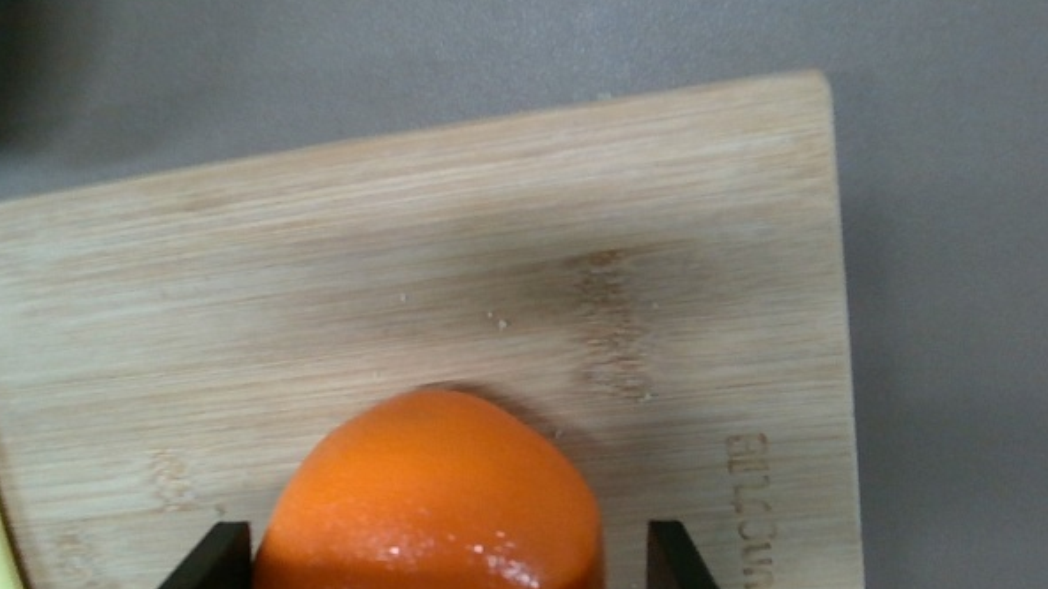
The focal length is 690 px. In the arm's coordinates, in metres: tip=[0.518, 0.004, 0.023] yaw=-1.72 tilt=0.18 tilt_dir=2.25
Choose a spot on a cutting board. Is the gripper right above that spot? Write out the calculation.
Cutting board: at (452, 253)
Going straight down, the gripper lands at: (451, 537)
Gap right in the picture ≈ -0.002 m
Gap up in the picture ≈ 0.065 m
Picture right, in the arm's axes = (cos(yaw), sin(yaw)) = (cos(-1.72), sin(-1.72)) = (-0.149, -0.989)
Picture up, in the arm's axes = (-sin(yaw), cos(yaw)) = (0.989, -0.149)
Move = gap right * picture right + gap up * picture up = -0.002 * (-0.149, -0.989) + 0.065 * (0.989, -0.149) = (0.065, -0.008) m
Goal = tip + move = (0.518, 0.004) + (0.065, -0.008) = (0.583, -0.004) m
Distance to move = sqrt(0.065^2 + (-0.008)^2) = 0.065 m
Lined up (within 0.02 m)? 0.065 >= 0.02, so no
